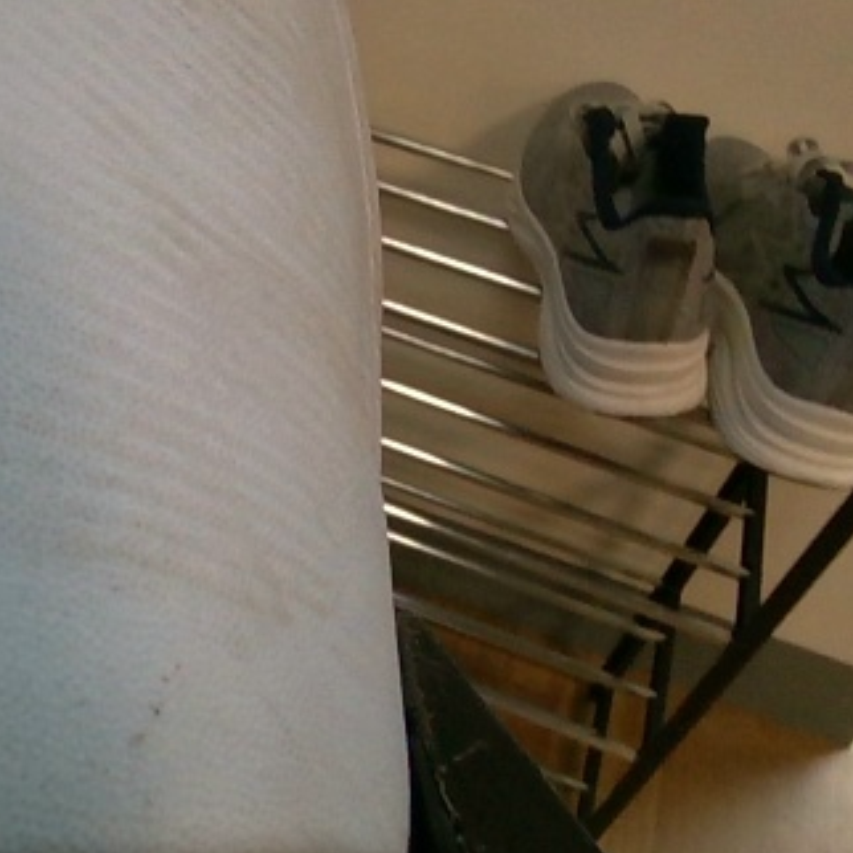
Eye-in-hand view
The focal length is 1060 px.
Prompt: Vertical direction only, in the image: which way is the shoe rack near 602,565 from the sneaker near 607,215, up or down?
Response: down

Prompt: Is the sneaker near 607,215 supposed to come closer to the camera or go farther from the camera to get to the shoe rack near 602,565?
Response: farther

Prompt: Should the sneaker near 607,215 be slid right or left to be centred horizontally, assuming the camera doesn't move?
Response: left

